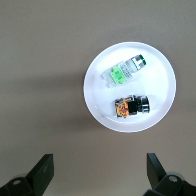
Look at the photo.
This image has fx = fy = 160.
Q1. How far back from the lens is the plate located at (158, 81)? No need to be exact.
A1. 318mm

Q2. Could you estimate how far the surface at (69, 164) is from the camera? No need to be exact.
A2. 388mm

Q3. which one is more distant the surface at (44, 41) or the surface at (36, 170)
A3. the surface at (44, 41)

